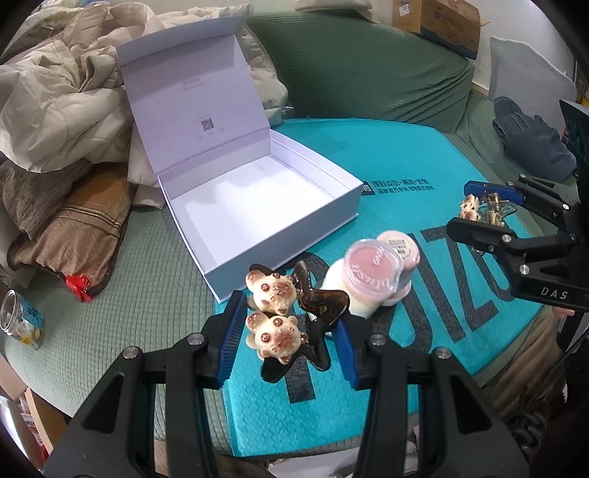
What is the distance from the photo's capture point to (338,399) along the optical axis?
0.552 feet

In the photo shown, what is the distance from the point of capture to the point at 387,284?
157 millimetres

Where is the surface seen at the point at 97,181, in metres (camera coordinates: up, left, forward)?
(0.095, 0.329, 0.280)

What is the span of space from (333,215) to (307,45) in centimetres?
48.5

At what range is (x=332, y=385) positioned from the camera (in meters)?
0.18

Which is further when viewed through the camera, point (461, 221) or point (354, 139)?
point (354, 139)

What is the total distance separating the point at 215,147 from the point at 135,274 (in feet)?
0.78

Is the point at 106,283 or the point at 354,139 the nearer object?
the point at 106,283

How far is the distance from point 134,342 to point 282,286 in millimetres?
229

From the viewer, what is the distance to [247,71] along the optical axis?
12.99 inches

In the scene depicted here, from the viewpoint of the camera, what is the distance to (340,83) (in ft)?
1.67

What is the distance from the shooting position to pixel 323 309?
0.11 metres

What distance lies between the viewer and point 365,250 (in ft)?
0.58

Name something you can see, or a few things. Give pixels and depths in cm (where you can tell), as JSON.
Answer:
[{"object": "teal mat", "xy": [423, 154], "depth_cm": 44.7}, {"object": "green cushion", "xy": [368, 74], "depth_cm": 48.9}, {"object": "small glass jar", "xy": [21, 319]}]

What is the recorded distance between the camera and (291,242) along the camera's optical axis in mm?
250

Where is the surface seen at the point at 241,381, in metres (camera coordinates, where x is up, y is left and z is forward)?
(-0.140, 0.044, 0.182)

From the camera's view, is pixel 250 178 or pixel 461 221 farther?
pixel 250 178

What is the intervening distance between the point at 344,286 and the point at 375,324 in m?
0.10
